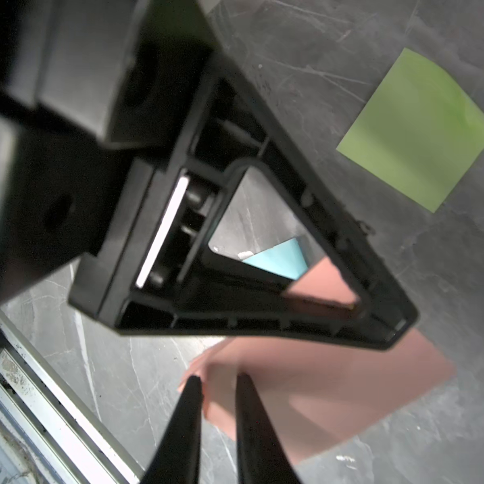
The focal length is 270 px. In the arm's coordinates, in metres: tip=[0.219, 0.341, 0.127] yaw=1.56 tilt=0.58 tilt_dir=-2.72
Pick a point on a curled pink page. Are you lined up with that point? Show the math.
Curled pink page: at (328, 389)
Going straight down, the gripper lands at: (252, 315)
Offset right in the image ≈ 0.038 m
Offset up in the image ≈ 0.004 m
Image right, in the arm's axes = (cos(yaw), sin(yaw)) = (cos(1.56), sin(1.56)) = (0.011, 1.000)
Image up, in the arm's axes = (-sin(yaw), cos(yaw)) = (-1.000, 0.011)
Move = offset right × image right + offset up × image up = 0.038 × (0.011, 1.000) + 0.004 × (-1.000, 0.011) = (-0.004, 0.038) m
New position = tip + move = (0.219, 0.341) + (-0.004, 0.038) = (0.215, 0.379) m
Distance to move = √((-0.004)² + 0.038²) = 0.038 m
Lined up (within 0.02 m)? 0.038 ≥ 0.02, so no
